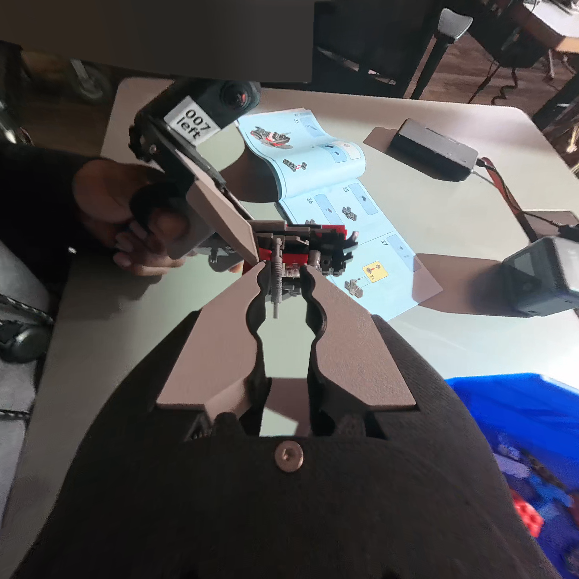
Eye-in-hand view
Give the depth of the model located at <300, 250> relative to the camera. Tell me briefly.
6.4 inches or so.
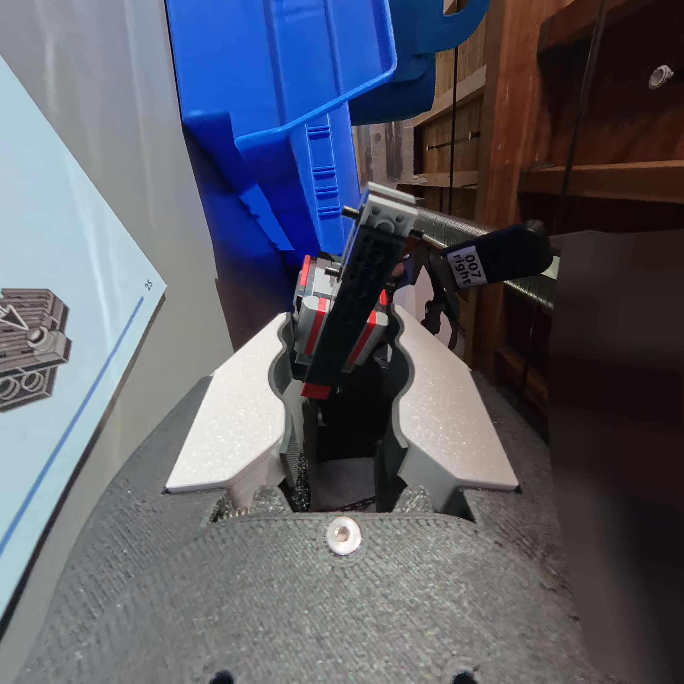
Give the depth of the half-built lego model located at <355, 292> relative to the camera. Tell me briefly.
4.4 inches or so.
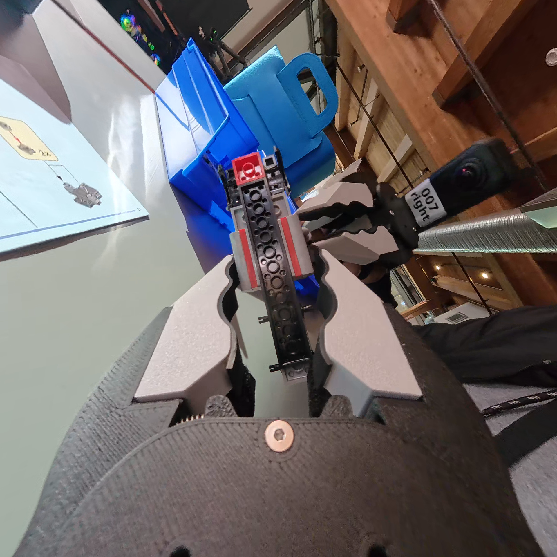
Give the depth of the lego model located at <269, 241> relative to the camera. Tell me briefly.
4.7 inches or so.
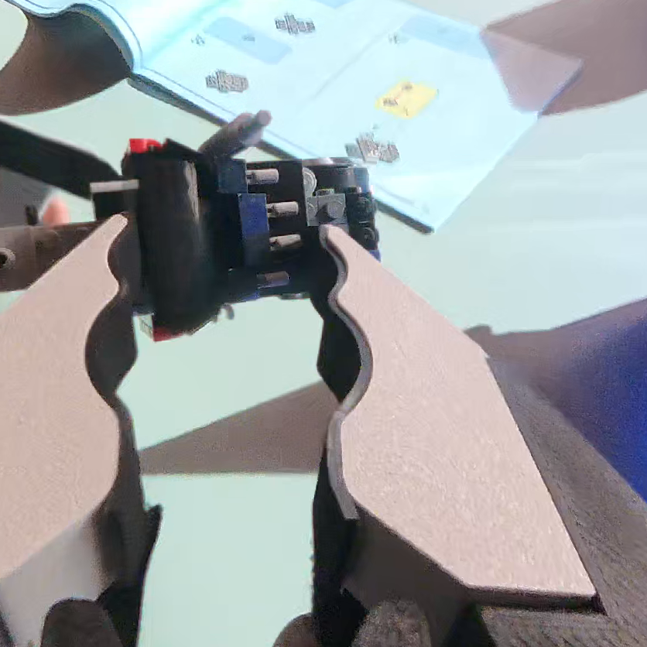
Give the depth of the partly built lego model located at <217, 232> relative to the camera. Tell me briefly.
5.3 inches or so.
